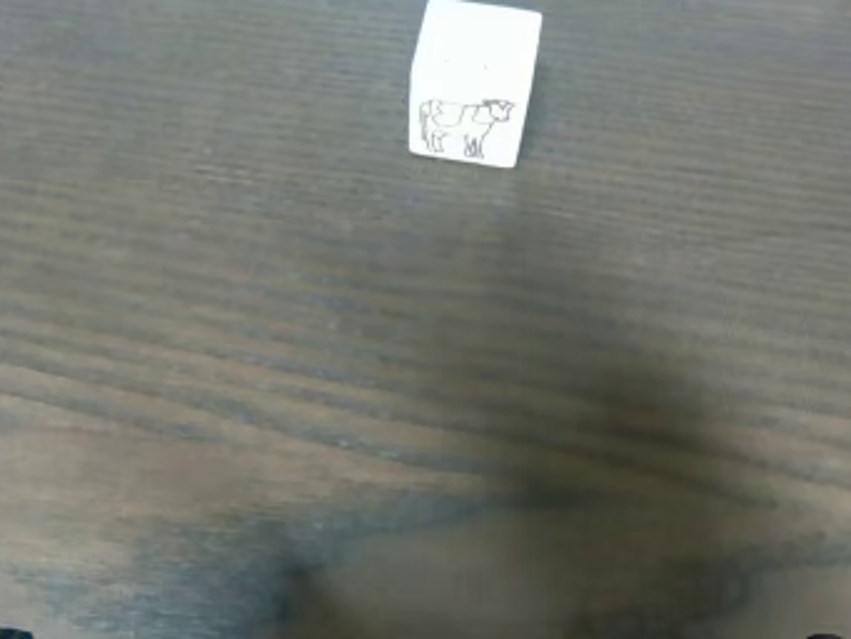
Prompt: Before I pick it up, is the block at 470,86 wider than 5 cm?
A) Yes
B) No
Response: B) No

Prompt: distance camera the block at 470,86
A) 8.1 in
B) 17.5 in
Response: A) 8.1 in

